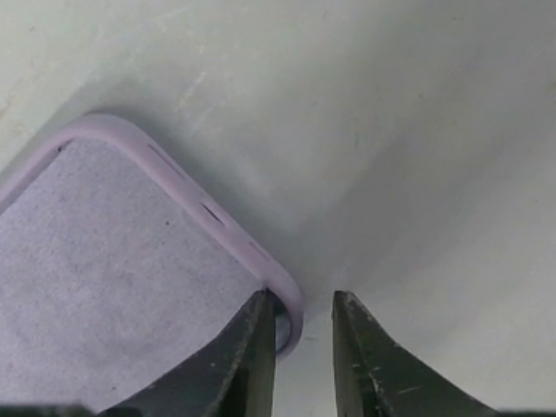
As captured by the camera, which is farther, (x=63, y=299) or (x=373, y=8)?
(x=63, y=299)

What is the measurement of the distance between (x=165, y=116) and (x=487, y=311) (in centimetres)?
9.6

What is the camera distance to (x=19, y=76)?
5.63 inches

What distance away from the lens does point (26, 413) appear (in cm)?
3.5

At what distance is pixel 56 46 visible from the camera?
141 mm

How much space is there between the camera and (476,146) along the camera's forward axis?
0.469ft

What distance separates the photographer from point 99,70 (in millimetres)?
142

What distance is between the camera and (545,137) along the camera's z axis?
141 millimetres

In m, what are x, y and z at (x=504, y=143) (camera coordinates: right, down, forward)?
(0.054, -0.015, 0.142)

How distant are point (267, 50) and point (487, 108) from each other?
0.174ft

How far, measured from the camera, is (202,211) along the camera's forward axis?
15.0 centimetres

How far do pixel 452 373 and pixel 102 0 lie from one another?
0.129 m

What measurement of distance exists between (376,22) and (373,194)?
0.040 metres

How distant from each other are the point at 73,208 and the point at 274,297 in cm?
5.5

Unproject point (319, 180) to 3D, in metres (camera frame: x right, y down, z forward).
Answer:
(0.010, -0.007, 0.147)

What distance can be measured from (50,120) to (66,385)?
0.074 meters

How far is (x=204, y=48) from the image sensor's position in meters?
0.139

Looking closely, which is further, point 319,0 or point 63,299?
point 63,299

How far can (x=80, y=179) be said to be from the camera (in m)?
0.149

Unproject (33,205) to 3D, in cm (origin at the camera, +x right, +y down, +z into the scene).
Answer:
(-6.0, -0.1, 15.2)
